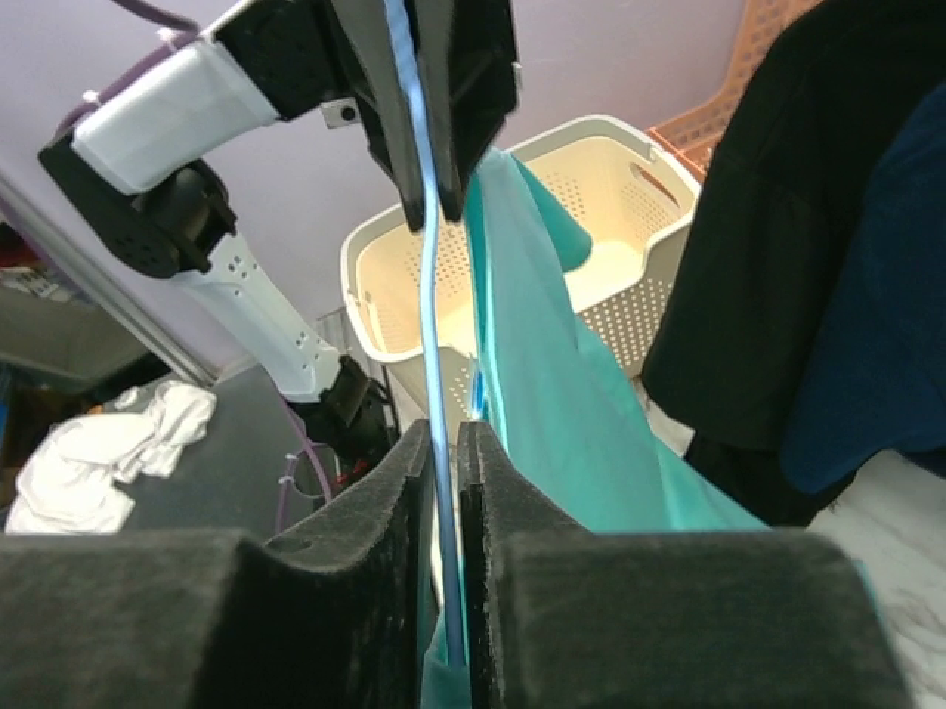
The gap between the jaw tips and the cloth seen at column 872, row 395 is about 28.7 centimeters.
